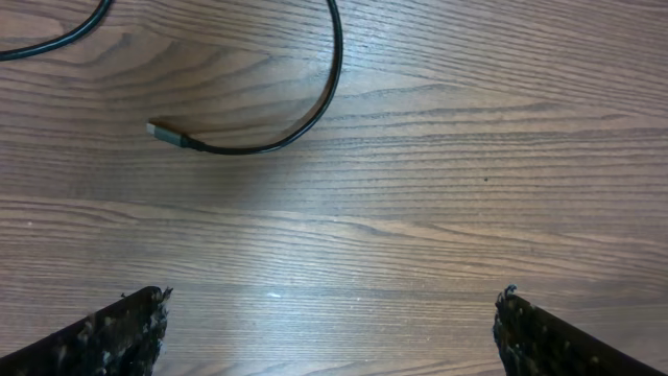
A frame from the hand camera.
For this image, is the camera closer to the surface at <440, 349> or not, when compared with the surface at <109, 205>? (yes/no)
no

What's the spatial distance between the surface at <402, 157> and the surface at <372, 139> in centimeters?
3.1

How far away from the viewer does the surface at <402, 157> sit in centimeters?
28.2

